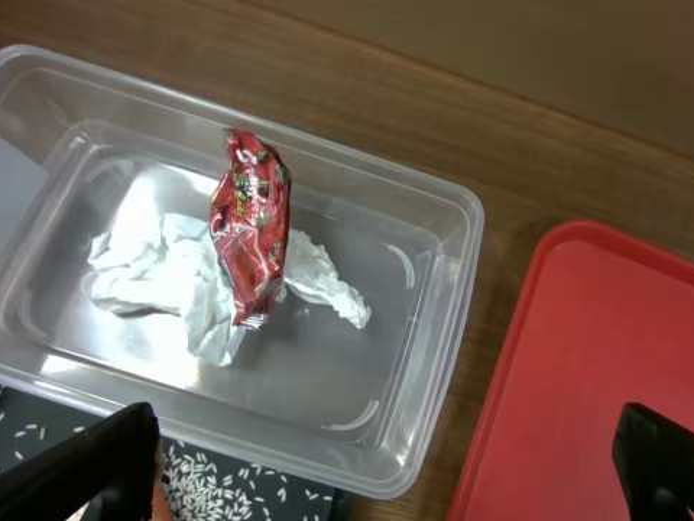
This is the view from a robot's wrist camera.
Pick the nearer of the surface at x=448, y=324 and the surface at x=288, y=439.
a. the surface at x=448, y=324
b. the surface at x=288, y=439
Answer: a
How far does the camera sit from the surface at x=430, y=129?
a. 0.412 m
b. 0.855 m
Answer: a
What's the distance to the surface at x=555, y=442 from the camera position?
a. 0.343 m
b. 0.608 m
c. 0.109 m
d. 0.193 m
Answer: a
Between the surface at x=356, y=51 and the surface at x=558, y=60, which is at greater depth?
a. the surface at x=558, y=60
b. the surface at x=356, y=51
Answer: b
